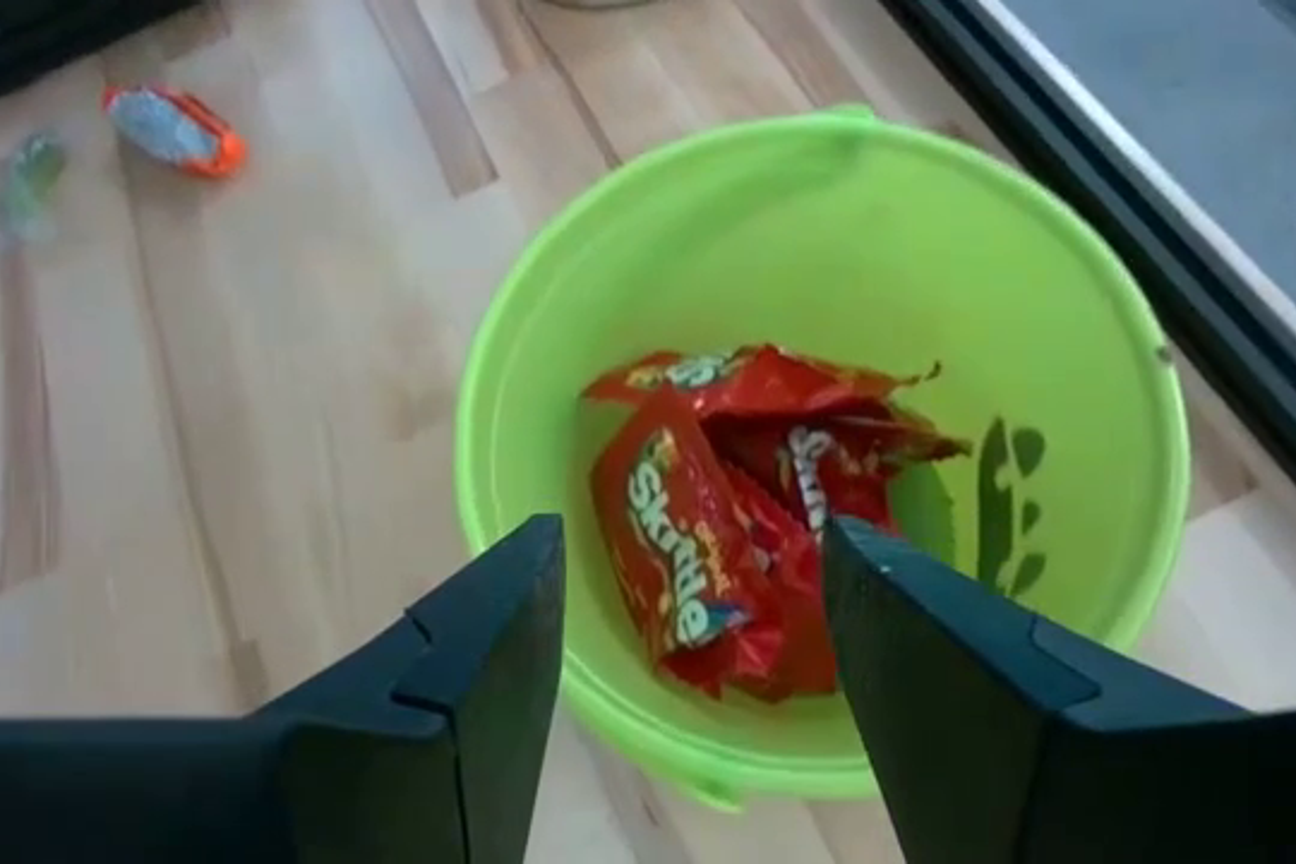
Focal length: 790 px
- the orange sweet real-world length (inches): 3
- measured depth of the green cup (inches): 8
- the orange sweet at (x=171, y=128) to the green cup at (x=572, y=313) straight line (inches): 11
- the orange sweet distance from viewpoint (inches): 14
